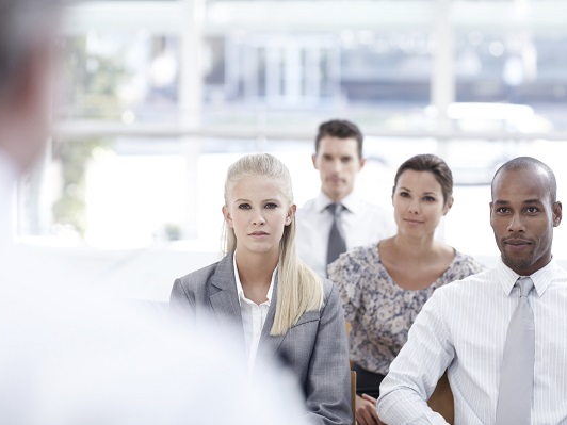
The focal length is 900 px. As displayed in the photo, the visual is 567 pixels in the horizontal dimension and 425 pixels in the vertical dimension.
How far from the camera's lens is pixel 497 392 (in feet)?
7.59

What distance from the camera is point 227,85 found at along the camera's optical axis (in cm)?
864

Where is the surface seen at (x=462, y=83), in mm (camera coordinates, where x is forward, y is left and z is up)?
(8395, -1666, 1204)

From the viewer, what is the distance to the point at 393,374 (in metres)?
2.42

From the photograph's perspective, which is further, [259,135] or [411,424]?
[259,135]

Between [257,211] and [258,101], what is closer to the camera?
[257,211]

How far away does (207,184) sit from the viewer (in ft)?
19.6

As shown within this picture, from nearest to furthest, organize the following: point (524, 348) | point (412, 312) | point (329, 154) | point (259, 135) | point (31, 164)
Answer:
point (31, 164) → point (524, 348) → point (412, 312) → point (329, 154) → point (259, 135)

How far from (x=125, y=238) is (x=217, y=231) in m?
0.75

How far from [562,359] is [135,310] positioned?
1979 mm

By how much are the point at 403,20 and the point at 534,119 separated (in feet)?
5.05

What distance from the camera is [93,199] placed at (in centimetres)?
654

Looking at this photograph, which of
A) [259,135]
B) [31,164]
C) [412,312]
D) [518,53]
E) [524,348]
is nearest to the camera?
[31,164]

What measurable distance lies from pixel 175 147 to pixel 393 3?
7.17 feet

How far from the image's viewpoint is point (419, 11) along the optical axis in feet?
22.7

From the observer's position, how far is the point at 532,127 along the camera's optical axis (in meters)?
7.62

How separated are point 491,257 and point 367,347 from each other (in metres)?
2.08

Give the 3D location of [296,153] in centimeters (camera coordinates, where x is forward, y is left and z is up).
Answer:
(621, -9, 41)

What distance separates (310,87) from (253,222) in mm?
5979

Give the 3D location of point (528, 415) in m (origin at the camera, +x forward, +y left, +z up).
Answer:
(2.25, -0.61, -0.51)

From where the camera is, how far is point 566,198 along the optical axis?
5.23 metres

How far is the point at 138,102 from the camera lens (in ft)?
25.8
